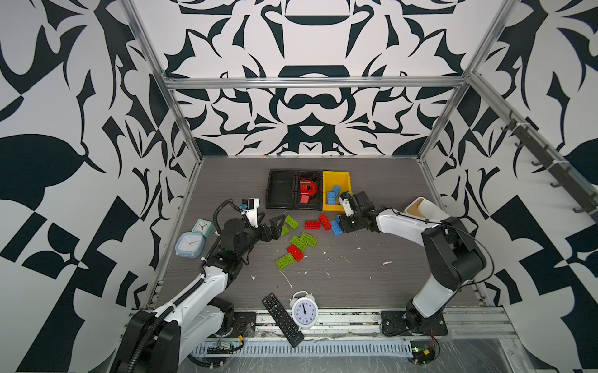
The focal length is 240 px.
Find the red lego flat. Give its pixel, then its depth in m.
(309, 224), 0.979 m
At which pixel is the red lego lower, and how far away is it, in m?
(298, 255), 0.888 m
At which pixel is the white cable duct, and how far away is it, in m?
(256, 347), 0.717 m
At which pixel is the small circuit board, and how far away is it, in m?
(420, 355), 0.720 m
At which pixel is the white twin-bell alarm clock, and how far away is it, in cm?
(303, 304), 76.9 cm
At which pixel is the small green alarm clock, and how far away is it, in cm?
(205, 227), 95.9 cm
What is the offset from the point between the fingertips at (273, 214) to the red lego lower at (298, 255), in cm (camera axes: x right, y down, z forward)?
8.7, 16.2, 5.8
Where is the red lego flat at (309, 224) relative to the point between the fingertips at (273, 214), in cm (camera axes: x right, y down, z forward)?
13.3, 6.1, 15.0
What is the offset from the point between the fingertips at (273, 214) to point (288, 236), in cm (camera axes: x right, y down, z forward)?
4.7, 10.2, 11.5
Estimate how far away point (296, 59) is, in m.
0.90
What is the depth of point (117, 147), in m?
0.73
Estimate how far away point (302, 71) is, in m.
0.95
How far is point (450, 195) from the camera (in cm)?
106.7
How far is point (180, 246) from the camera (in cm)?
89.0
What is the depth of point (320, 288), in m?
0.83
